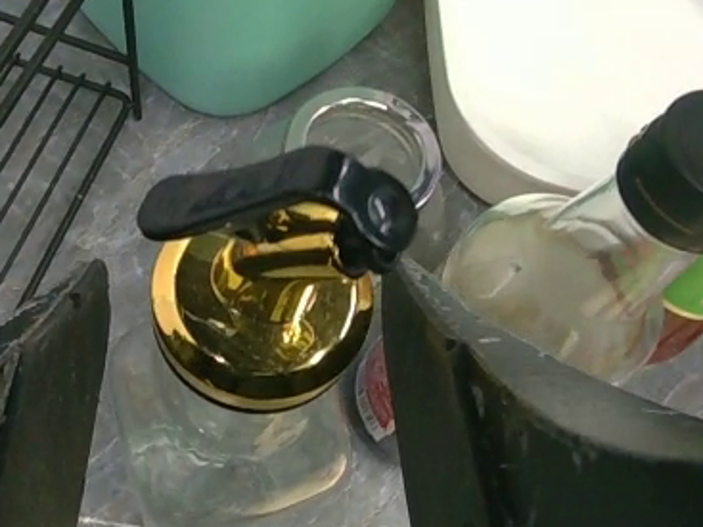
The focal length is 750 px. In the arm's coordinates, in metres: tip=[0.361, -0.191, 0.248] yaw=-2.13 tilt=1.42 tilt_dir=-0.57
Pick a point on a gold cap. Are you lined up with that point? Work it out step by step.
Gold cap: at (263, 315)
Where the gripper would land if lowered vertically: (212, 488)
Offset right in the picture: about 0.001 m
Offset up in the picture: about -0.022 m, after correcting for the viewing angle (in raw pixels, the point is above the landing spot)
Picture right, in the arm's axes = (cos(yaw), sin(yaw)) = (cos(-2.13), sin(-2.13)) = (-0.531, -0.848)
Picture up, in the arm's axes = (-sin(yaw), cos(yaw)) = (0.848, -0.531)
Move = offset right * picture right + offset up * picture up = 0.001 * (-0.531, -0.848) + (-0.022) * (0.848, -0.531) = (-0.019, 0.011) m
Goal = tip + move = (0.361, -0.191) + (-0.019, 0.011) = (0.342, -0.180) m
Distance to move = sqrt((-0.019)^2 + 0.011^2) = 0.022 m
Lined up (within 0.02 m)? 0.022 >= 0.02, so no
